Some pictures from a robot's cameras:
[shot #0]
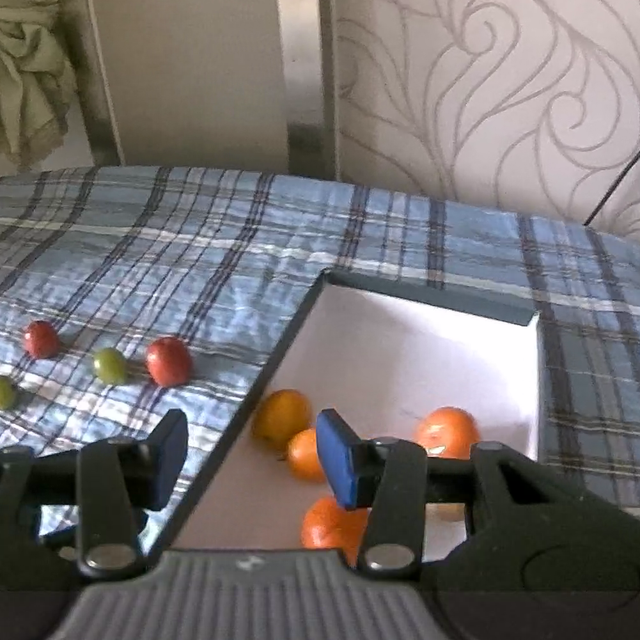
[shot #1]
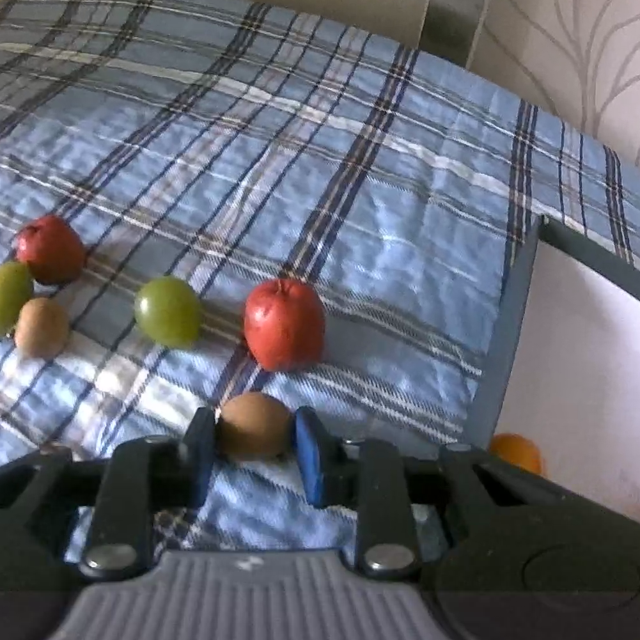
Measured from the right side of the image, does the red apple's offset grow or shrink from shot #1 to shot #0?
Grow
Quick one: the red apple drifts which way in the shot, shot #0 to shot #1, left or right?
Right
